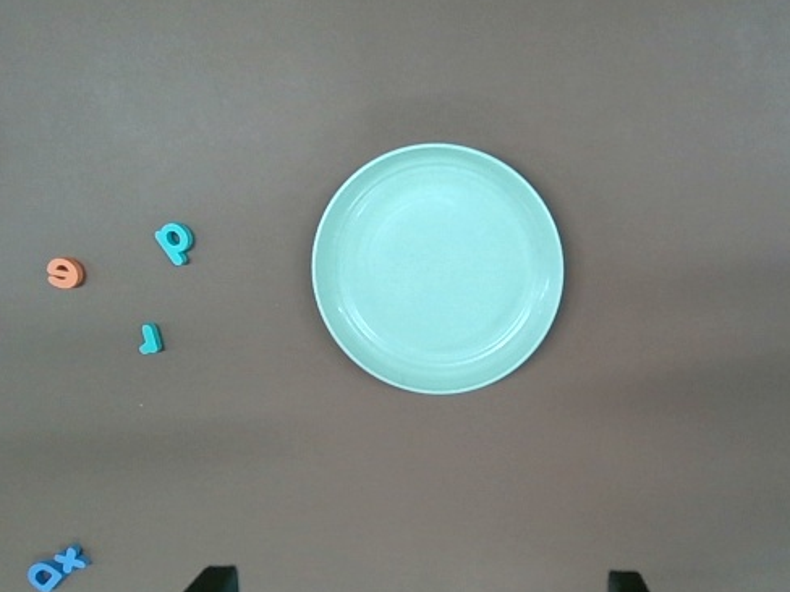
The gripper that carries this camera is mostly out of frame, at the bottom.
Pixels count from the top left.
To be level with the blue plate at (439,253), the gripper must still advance 36.0 centimetres.
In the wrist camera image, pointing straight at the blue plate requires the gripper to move up.
